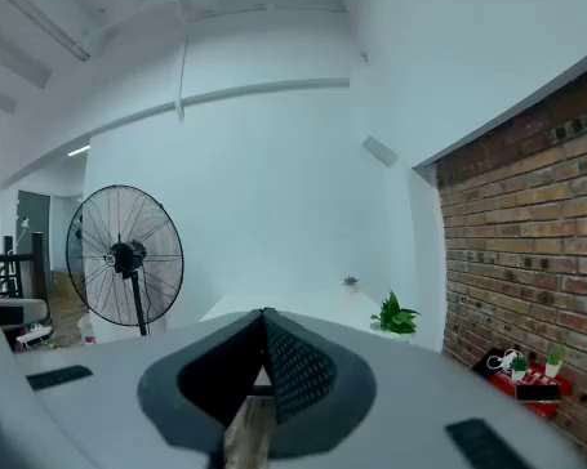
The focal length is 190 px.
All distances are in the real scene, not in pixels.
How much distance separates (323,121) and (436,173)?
0.734 m

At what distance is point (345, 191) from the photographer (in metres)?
1.121

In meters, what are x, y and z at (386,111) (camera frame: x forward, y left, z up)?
(0.972, -0.561, 0.697)

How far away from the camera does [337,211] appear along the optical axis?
1120 mm

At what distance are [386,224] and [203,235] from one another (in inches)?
43.03

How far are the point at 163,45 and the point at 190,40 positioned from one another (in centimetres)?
26.8

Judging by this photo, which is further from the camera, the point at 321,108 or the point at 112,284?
the point at 321,108

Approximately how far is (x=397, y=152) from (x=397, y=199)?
262 millimetres

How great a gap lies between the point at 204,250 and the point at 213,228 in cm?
14.4

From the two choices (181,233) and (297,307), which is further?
(181,233)

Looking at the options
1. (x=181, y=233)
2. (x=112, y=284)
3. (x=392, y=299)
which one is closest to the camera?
(x=392, y=299)

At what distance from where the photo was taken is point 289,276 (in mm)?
1113

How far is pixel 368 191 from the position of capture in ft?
3.699

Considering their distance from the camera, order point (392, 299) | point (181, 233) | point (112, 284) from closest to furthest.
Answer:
point (392, 299) → point (112, 284) → point (181, 233)

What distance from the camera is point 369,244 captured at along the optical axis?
3.708 feet

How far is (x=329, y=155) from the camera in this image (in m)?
1.114

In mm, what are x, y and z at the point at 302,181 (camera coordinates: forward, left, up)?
(1108, -56, 309)

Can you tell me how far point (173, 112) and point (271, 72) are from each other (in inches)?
29.19

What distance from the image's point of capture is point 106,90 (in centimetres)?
96.0

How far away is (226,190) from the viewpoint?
1.087 m

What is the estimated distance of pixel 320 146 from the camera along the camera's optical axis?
1110 mm

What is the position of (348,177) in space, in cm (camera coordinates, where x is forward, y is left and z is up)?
(112.1, -33.4, 33.4)

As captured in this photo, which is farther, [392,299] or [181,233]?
[181,233]
